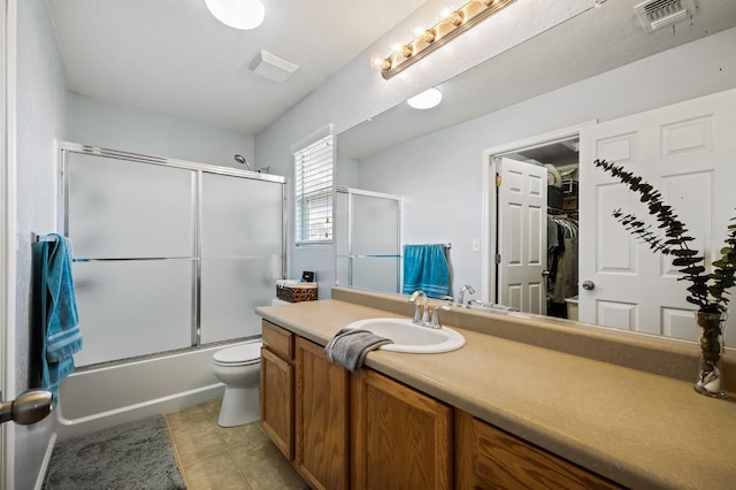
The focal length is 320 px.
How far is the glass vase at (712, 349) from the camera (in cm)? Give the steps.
Edges: (710, 312), (710, 396)
Physical size ≈ 19.7 cm
Apparent size = 396 - 312 = 84 px
Distance = focal length × physical size / apparent size = 320 × 19.7 / 84 = 75.0 cm
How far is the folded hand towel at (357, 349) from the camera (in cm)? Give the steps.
Edges: (324, 352), (392, 342)
Physical size ≈ 23.6 cm
Apparent size = √((392 - 324)² + (352 - 342)²) = 69 px
Distance = focal length × physical size / apparent size = 320 × 23.6 / 69 = 109.4 cm
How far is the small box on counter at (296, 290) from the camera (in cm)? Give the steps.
Edges: (276, 291), (318, 291)
Physical size ≈ 31.6 cm
Apparent size = 318 - 276 = 42 px
Distance = focal length × physical size / apparent size = 320 × 31.6 / 42 = 240.8 cm
